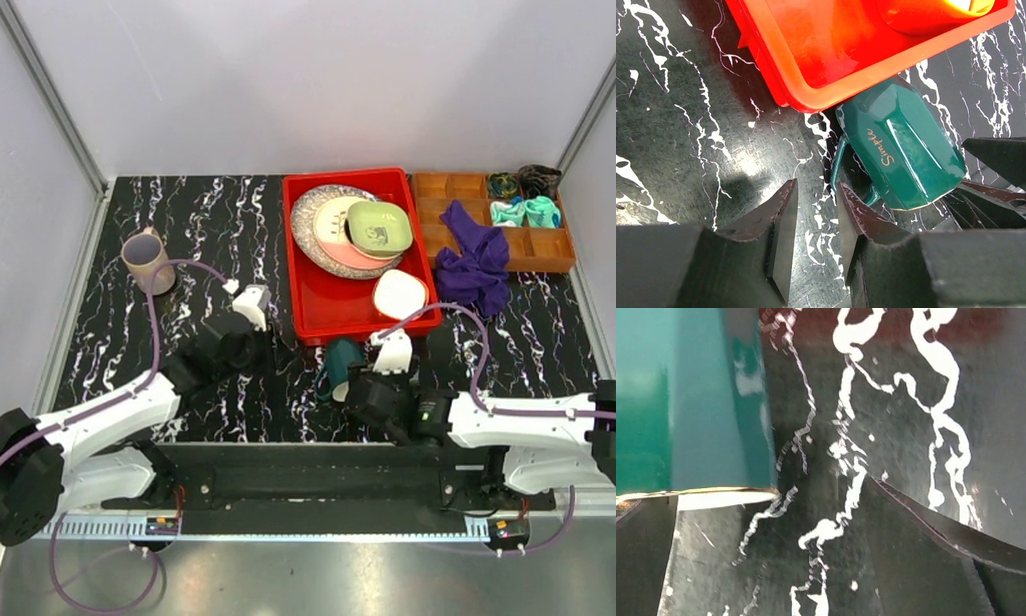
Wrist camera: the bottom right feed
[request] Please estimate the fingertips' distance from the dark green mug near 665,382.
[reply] about 5.4 centimetres
